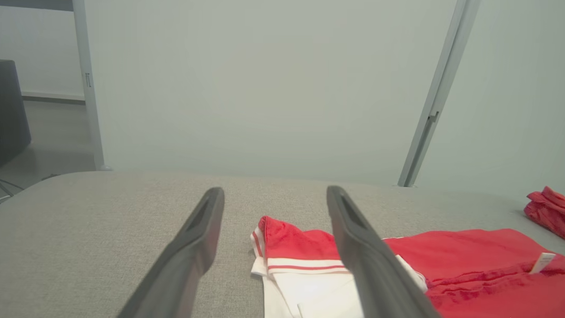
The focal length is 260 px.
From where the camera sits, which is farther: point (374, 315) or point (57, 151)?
point (57, 151)

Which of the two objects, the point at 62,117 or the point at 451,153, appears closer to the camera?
the point at 451,153

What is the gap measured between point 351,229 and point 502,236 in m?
0.42

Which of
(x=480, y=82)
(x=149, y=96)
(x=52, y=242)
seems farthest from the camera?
(x=480, y=82)

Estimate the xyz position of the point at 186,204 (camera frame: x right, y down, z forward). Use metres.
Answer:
(-0.142, 0.067, 0.376)

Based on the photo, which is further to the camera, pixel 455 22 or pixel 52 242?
pixel 455 22

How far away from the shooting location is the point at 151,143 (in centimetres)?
74.5

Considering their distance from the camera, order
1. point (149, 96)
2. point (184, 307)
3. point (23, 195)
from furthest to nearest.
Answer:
1. point (149, 96)
2. point (23, 195)
3. point (184, 307)

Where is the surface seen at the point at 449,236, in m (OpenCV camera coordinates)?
(0.229, 0.106, 0.345)

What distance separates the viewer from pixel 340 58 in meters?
0.73

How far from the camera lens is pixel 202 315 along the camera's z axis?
214mm

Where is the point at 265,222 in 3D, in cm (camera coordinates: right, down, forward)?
(-1.9, 7.0, 27.9)

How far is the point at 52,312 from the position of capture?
19.8cm

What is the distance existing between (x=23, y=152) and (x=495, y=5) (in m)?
2.17

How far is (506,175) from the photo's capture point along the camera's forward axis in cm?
94.2

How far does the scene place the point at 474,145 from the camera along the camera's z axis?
885 mm

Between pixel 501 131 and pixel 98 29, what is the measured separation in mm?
1240

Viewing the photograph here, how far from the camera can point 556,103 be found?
84.2cm

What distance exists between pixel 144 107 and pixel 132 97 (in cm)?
3.9

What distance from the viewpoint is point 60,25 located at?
2136mm

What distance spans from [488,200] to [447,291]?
1.373ft

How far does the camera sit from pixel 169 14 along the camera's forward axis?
635 millimetres

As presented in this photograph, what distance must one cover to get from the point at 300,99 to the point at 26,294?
678mm
